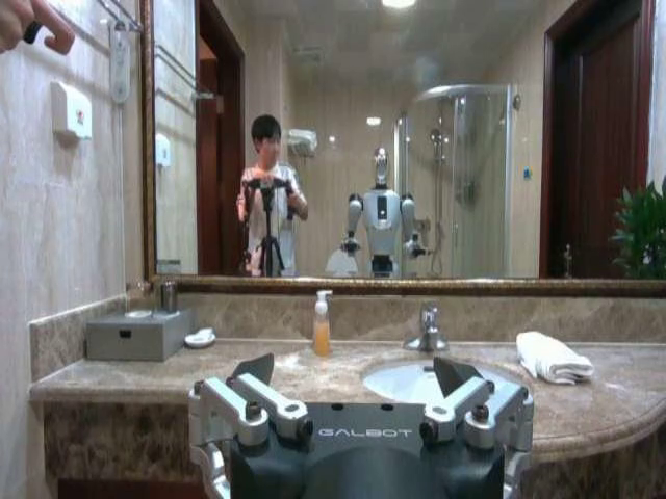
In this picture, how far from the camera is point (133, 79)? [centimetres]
115.6cm

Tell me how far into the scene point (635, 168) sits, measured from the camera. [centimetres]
158.9cm

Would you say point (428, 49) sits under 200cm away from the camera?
no

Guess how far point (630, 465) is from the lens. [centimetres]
72.3cm

